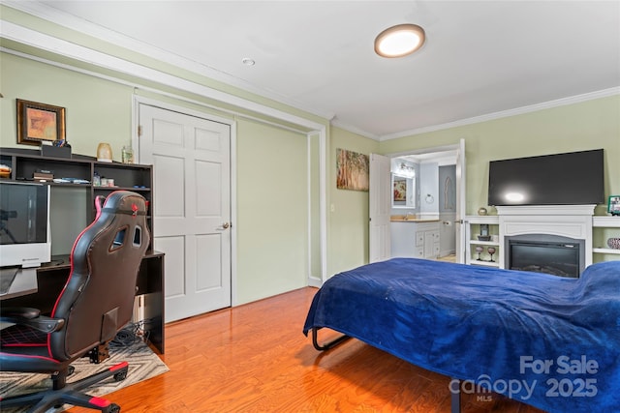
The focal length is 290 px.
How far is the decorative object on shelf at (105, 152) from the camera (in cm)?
235.5
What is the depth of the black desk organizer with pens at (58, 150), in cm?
213.6
